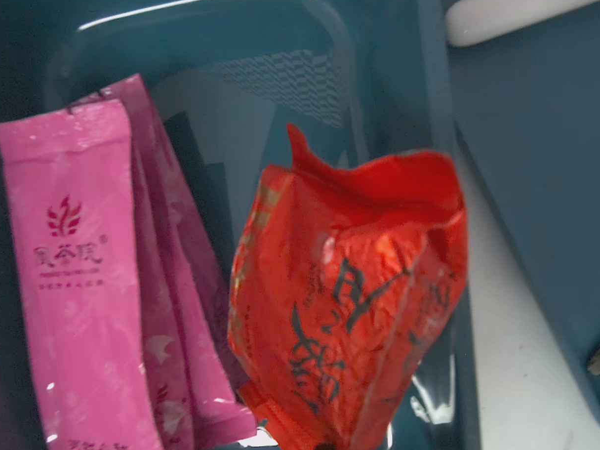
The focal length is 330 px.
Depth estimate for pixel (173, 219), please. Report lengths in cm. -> 13.4 cm.
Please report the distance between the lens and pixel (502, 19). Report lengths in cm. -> 14.3 cm.
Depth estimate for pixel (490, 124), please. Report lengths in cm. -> 15.2 cm.
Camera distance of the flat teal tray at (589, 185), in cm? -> 15.0 cm.
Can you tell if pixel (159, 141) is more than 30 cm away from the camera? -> No.
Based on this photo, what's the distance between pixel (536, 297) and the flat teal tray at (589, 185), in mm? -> 51 mm.
